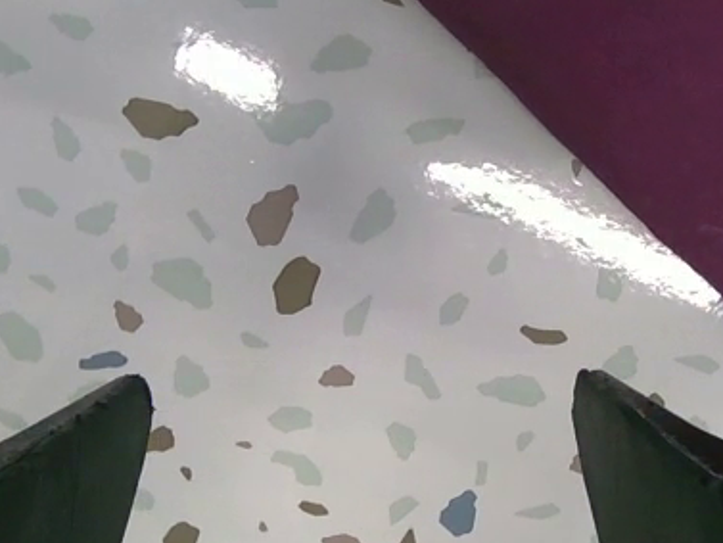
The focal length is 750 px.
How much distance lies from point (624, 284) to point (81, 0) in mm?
163

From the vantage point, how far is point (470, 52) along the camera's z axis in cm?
18.4

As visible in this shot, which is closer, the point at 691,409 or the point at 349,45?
the point at 349,45

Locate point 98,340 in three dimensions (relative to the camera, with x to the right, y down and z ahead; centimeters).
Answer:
(-8.2, 2.1, 23.8)

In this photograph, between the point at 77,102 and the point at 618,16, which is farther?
the point at 77,102

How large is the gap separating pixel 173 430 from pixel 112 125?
0.342 feet

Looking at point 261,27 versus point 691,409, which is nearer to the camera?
point 261,27

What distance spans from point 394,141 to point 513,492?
0.129m

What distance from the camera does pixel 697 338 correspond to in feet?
0.711

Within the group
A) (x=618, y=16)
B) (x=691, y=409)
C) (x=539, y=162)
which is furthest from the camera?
(x=691, y=409)

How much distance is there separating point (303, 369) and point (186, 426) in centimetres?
4.8

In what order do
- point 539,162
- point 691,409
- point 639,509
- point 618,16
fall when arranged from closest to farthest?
point 639,509 → point 618,16 → point 539,162 → point 691,409

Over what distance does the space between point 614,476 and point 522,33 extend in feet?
0.359

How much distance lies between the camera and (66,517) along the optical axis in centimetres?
11.1

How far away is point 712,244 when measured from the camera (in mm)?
199

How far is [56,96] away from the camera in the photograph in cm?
20.1

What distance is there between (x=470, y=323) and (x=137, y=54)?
11.8cm

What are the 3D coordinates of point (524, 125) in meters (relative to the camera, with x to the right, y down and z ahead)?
(0.042, -0.038, 0.192)

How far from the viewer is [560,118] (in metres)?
0.189

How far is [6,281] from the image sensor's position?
9.08 inches

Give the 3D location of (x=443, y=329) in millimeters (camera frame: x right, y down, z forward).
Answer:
(25, 17, 224)

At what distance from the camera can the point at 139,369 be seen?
24.2cm

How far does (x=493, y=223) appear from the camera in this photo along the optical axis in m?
0.206
